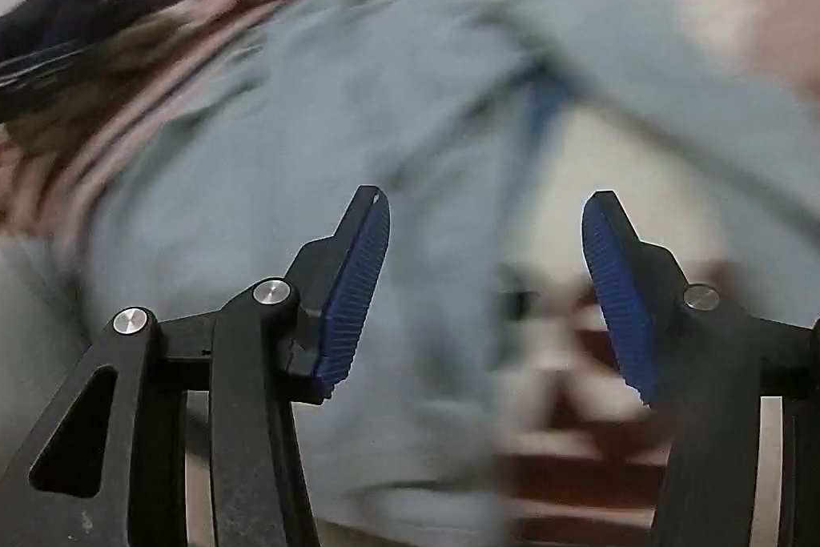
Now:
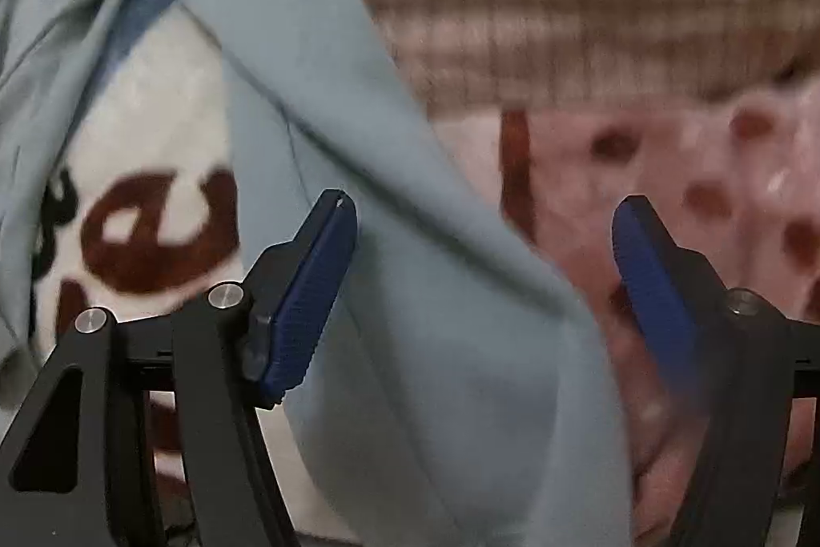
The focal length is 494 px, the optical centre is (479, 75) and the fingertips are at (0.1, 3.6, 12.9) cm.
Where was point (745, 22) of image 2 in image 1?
out of view
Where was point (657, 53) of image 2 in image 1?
out of view
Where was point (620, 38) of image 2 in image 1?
out of view
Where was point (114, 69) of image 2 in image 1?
[543, 162]
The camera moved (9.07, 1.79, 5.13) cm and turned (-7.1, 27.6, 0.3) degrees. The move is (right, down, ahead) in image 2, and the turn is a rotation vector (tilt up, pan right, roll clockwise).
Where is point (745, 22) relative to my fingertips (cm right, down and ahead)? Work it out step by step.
In image 1: out of view, so can't triangulate
Depth by eye ≈ 17.0 cm
Right of the camera ≈ 10.3 cm
Down from the camera ≈ -2.0 cm
From the fingertips = (right, down, depth) - fingertips = (10.3, -2.0, 17.0) - (0.1, 3.6, 12.9) = (10.2, -5.6, 4.1) cm
Would closing now pinch that exact spot? no
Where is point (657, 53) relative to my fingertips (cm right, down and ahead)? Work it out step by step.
In image 1: out of view, so can't triangulate
Depth by eye ≈ 18.0 cm
Right of the camera ≈ 6.8 cm
Down from the camera ≈ -0.8 cm
From the fingertips = (right, down, depth) - fingertips = (6.8, -0.8, 18.0) - (0.1, 3.6, 12.9) = (6.7, -4.4, 5.1) cm
Would closing now pinch that exact spot? no
